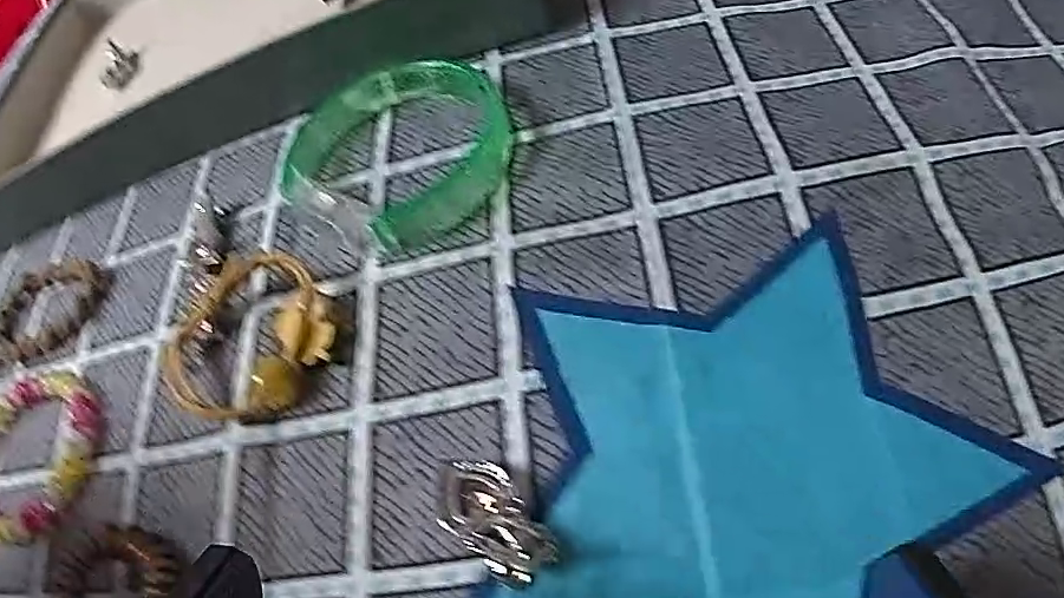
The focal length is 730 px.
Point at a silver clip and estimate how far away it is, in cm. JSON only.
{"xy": [481, 507], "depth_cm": 15.6}
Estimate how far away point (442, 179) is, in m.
0.197
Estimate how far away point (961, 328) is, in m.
0.155
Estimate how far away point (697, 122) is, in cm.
20.6
